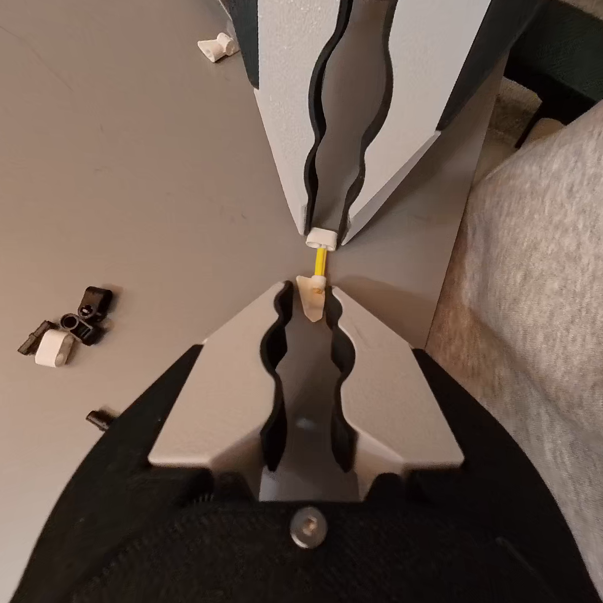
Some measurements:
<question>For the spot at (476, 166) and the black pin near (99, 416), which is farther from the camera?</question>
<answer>The farther one is the spot at (476, 166).</answer>
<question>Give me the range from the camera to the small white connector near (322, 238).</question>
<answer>The camera is 15.8 centimetres from the small white connector near (322, 238).</answer>
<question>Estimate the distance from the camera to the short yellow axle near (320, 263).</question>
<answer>That's 15.6 centimetres.</answer>
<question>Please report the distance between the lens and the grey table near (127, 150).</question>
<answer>16.7 centimetres, roughly.</answer>
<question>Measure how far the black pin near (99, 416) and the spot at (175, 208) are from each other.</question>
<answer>Somewhere around 10.2 centimetres.</answer>
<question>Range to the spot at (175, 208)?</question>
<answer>Looks like 16.1 centimetres.</answer>
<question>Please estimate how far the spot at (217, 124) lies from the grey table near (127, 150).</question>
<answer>They're about 4.9 centimetres apart.</answer>
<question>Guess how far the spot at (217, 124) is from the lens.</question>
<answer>It's 17.6 centimetres away.</answer>
